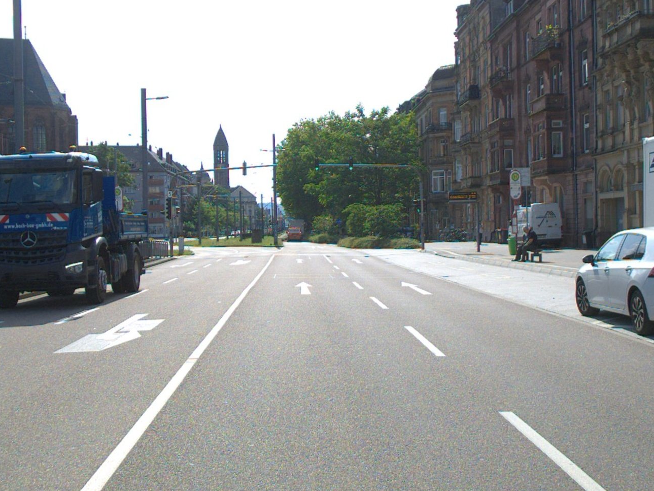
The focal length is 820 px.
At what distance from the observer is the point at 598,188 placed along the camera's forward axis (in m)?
44.9

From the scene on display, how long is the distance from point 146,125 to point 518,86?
2773 cm

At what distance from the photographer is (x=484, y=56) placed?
68.3 m

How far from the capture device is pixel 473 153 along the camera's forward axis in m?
73.2

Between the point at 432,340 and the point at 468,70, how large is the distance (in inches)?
2545

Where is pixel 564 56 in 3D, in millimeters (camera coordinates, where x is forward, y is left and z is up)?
(48375, -14016, 10658)

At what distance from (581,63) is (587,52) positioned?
3.13 ft

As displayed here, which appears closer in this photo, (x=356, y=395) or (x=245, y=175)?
(x=356, y=395)

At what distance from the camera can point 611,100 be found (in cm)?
4171

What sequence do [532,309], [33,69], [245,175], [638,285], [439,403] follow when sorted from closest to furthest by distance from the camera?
[439,403], [638,285], [532,309], [33,69], [245,175]

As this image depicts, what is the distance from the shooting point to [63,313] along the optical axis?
663 inches

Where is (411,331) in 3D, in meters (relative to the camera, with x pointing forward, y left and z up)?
(12.33, -1.26, -1.22)

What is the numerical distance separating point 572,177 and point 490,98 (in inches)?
661

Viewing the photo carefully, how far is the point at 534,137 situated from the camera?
169 feet

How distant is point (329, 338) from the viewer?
11.6 meters

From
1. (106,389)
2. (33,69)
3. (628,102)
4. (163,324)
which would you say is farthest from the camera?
(628,102)

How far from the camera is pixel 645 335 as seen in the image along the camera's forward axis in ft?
38.7

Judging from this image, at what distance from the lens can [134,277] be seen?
24046 millimetres

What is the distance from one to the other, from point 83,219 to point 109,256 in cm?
120

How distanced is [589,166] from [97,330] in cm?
3731

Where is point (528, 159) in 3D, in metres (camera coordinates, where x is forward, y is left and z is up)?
(52.14, -12.81, 5.21)

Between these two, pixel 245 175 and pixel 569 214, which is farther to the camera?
pixel 245 175
